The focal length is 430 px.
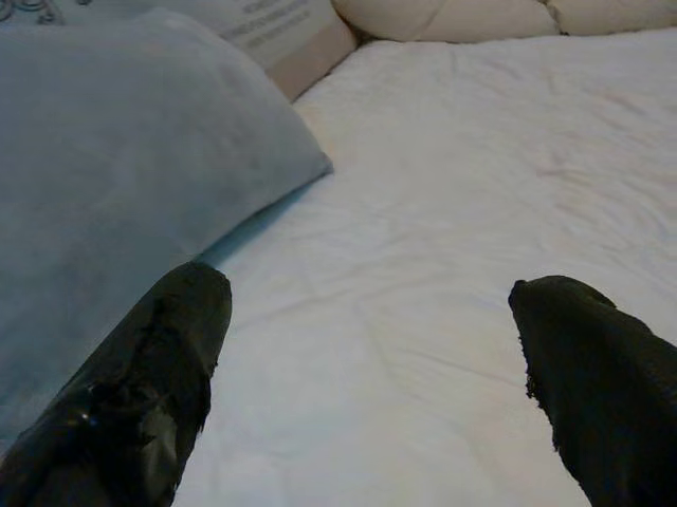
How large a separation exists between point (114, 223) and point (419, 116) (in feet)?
1.61

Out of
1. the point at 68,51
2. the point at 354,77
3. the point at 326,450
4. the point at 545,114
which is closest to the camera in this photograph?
the point at 326,450

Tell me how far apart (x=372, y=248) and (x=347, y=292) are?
62mm

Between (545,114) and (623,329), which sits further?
(545,114)

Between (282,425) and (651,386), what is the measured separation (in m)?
0.24

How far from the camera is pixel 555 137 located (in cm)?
56.1

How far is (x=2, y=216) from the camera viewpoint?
0.832ft

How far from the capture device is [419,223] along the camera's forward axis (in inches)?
16.96

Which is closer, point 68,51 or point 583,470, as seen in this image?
point 583,470

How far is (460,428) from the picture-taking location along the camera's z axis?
0.26 meters

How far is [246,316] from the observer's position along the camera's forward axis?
34.7cm

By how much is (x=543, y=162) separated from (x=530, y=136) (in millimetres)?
74

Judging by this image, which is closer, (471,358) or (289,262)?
(471,358)

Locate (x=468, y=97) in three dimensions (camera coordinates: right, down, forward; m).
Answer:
(0.210, -0.250, 0.700)

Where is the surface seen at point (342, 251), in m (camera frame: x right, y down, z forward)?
(0.002, 0.001, 0.403)

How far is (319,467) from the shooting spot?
0.828 feet

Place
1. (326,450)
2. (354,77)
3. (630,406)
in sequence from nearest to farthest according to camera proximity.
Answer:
(630,406) → (326,450) → (354,77)

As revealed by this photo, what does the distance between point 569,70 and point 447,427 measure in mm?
742

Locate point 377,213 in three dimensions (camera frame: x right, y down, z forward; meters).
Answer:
(0.039, -0.039, 0.450)

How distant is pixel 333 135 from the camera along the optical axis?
0.62 m

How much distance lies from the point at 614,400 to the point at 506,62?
89.0cm

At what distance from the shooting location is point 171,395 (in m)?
0.07

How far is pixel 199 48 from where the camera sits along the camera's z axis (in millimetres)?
408
